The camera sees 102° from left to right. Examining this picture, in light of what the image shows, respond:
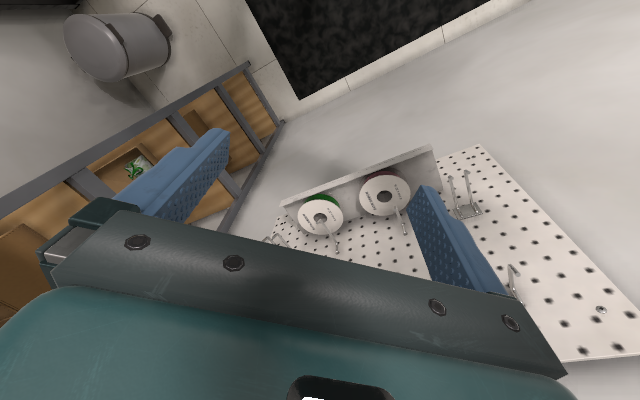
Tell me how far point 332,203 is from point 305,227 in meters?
0.08

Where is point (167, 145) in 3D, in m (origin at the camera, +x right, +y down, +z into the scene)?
(-0.486, -0.174, 0.827)

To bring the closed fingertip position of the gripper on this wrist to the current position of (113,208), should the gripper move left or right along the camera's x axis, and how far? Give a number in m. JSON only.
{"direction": "left", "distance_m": 0.061}

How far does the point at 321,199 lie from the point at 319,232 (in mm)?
79

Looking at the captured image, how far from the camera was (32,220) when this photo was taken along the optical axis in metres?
0.57

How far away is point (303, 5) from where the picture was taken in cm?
122.4

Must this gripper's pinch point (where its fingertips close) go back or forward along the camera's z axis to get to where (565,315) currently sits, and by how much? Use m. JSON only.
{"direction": "forward", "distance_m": 0.111}

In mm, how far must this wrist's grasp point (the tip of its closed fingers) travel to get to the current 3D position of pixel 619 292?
329

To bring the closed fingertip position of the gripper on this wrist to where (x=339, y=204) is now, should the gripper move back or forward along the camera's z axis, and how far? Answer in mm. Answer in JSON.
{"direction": "forward", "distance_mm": 367}

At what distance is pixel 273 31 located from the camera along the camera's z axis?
1.30m

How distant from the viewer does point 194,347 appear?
43 mm

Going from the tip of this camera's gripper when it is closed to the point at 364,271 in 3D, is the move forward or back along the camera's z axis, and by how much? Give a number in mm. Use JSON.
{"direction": "back", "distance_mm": 85}

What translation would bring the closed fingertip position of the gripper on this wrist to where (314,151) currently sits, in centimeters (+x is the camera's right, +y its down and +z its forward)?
(-2.4, -17.1, 84.9)

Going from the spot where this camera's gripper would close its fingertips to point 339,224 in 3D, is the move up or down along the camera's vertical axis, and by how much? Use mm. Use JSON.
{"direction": "down", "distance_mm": 64}

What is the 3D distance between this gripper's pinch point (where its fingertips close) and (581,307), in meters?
0.31

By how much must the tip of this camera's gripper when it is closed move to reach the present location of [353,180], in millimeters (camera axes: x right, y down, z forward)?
(59, -21, 332)

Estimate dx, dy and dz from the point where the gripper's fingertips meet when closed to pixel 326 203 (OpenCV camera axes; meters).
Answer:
(0.009, 0.022, 0.334)

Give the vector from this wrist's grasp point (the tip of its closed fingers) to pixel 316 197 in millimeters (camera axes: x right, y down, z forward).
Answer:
(-10, 11, 347)

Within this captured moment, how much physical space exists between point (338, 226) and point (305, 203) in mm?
84

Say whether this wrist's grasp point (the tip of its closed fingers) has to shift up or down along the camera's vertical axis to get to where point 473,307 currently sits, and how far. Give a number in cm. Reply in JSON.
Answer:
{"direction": "down", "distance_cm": 4.4}
